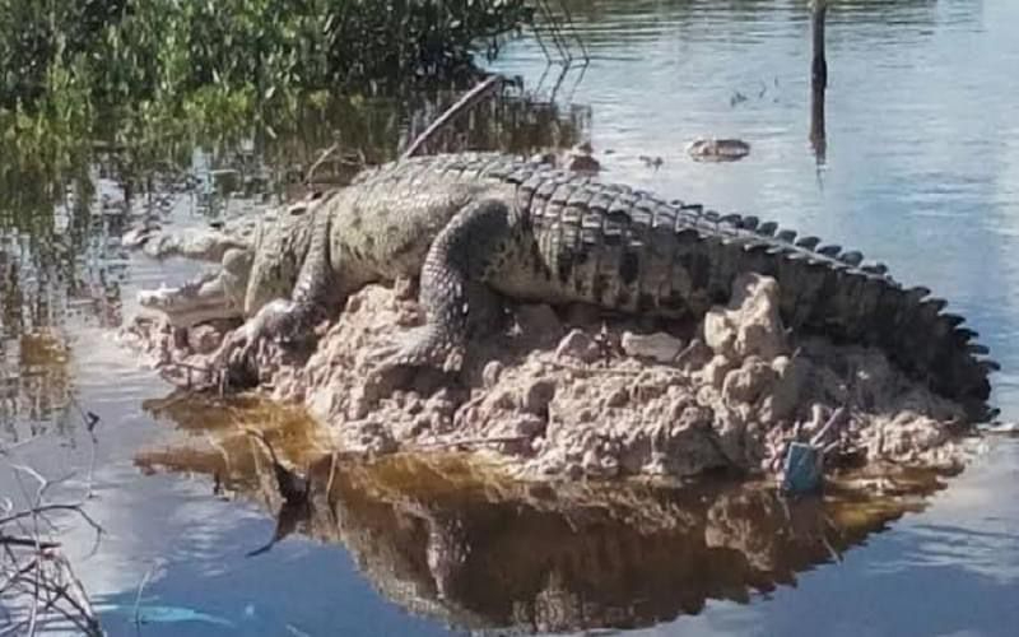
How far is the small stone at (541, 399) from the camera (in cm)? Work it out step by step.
Edges: (545, 378), (531, 413)
Real span: about 13.6 cm
Span in pixels = sqrt((545 - 531)^2 + (413 - 378)^2) = 38 px
Focal length: about 1950 px
Distance from the camera = focal length * real span / span in pixels = 1950 * 13.6 / 38 = 697.9 cm
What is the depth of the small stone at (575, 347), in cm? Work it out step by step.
Edges: (554, 350), (600, 350)
Real span: about 17.2 cm
Span in pixels = 600 - 554 = 46 px
Distance from the camera = focal length * real span / span in pixels = 1950 * 17.2 / 46 = 729.1 cm
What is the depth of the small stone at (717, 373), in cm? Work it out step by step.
Edges: (724, 356), (707, 384)
Real span: about 11.8 cm
Span in pixels = sqrt((724 - 707)^2 + (384 - 356)^2) = 33 px
Distance from the camera = focal length * real span / span in pixels = 1950 * 11.8 / 33 = 697.3 cm
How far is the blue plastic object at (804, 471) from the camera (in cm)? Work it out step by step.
Edges: (800, 442), (800, 494)
Real span: about 17.3 cm
Span in pixels = 494 - 442 = 52 px
Distance from the camera = focal length * real span / span in pixels = 1950 * 17.3 / 52 = 648.8 cm
